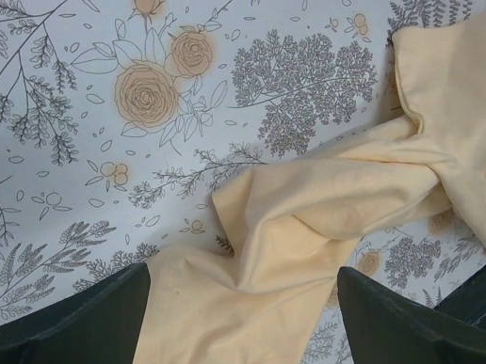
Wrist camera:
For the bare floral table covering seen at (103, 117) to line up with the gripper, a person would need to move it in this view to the right.
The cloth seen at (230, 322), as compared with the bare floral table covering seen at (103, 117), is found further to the right in the image.
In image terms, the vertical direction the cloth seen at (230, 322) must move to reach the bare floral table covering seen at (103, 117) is up.
